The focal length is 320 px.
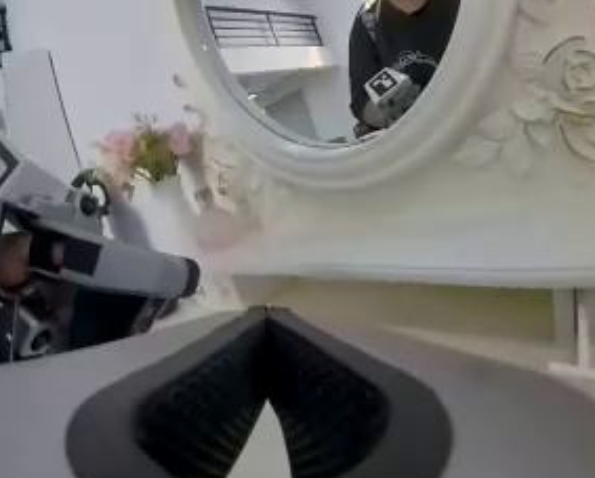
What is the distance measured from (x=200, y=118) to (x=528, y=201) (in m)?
0.510

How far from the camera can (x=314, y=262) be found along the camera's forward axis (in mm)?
343

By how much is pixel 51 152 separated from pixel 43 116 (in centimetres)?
18.8

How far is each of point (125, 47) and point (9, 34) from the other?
11.126 ft

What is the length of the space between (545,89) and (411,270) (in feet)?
0.640

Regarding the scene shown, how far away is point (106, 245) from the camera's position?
17.0 cm

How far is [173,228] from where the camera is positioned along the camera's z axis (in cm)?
63.6

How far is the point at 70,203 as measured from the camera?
21.4 cm

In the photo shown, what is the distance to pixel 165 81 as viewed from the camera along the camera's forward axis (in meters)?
0.560

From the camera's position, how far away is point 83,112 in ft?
3.365

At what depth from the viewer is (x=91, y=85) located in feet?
2.827

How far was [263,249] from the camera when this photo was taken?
459 mm

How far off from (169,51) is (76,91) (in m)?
0.823

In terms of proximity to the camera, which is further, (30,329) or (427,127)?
(427,127)

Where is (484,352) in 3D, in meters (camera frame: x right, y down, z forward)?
(0.161, 0.104, 0.263)

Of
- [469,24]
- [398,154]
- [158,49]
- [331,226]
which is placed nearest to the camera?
[469,24]

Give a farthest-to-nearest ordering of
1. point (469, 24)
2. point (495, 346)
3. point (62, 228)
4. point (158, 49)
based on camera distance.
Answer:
point (158, 49)
point (495, 346)
point (469, 24)
point (62, 228)

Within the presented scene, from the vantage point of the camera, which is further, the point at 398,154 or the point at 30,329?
the point at 398,154

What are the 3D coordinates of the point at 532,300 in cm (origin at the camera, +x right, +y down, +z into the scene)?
(22.6, 6.8, 28.0)

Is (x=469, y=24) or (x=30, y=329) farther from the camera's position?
(x=469, y=24)

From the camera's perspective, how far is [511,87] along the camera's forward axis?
0.775 feet

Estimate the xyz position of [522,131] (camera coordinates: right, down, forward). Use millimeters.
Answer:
(209, -87, 249)

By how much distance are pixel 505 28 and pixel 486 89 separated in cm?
5.7
